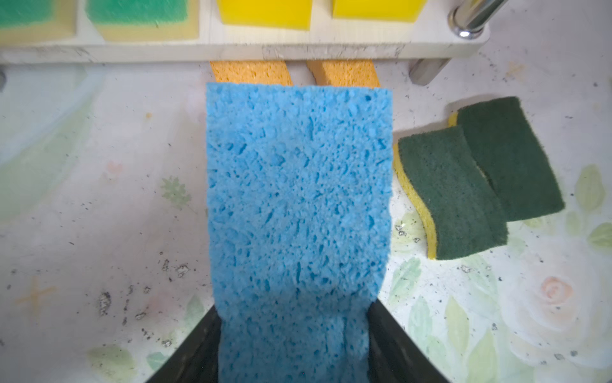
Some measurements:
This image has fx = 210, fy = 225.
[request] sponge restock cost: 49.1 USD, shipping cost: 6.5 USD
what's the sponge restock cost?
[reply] The sponge restock cost is 49.1 USD.
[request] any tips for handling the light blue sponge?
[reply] Use a light, steady grip on its sides, since it's soft and squashes easily.
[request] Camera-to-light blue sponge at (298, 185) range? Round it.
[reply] 0.08 metres.
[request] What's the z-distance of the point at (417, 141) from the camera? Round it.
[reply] 0.20 metres.
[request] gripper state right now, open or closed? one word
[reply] Closed
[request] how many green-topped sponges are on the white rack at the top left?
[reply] two sponges
